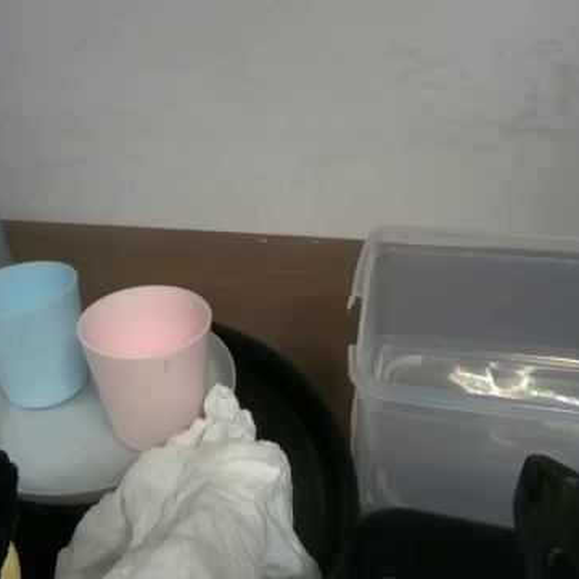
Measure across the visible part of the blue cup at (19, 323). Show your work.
True size ≈ 10.0 cm
Edge pixels: (12, 266), (31, 408)
Apparent size = √((31 − 12)² + (408 − 266)²) = 143 px
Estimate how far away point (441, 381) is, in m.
0.381
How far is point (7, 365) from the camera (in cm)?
33.5
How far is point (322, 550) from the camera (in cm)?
26.3
